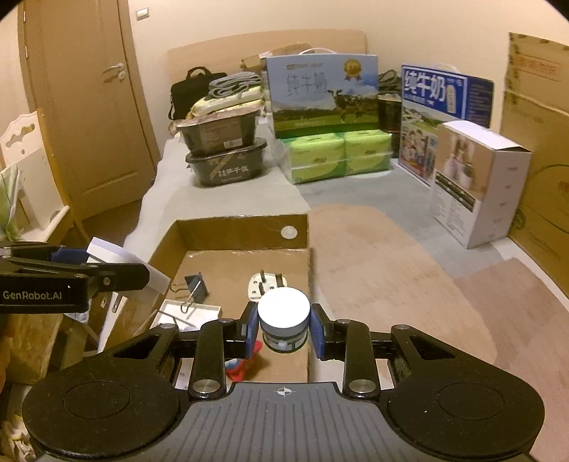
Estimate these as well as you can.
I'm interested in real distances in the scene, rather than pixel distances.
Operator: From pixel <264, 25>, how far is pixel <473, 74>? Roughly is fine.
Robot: 1.24 m
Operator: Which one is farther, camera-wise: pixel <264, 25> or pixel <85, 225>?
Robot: Pixel <85, 225>
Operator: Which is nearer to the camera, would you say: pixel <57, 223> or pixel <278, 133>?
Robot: Pixel <278, 133>
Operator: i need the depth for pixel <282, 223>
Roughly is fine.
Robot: 0.39 m
